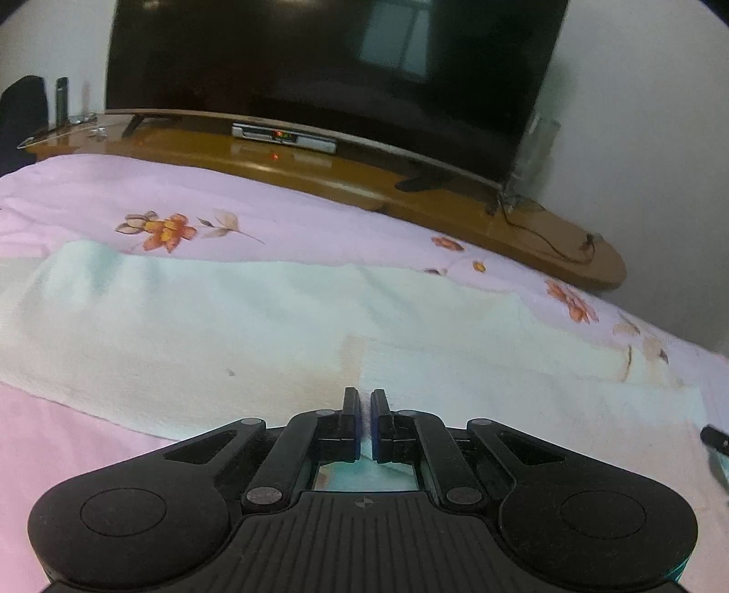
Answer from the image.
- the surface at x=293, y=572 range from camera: 4.0 centimeters
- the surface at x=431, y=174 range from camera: 77.3 centimeters
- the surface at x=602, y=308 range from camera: 33.6 centimeters
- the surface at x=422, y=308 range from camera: 23.7 centimeters
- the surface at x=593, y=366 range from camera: 24.3 centimeters
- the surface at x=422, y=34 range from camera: 53.8 centimeters
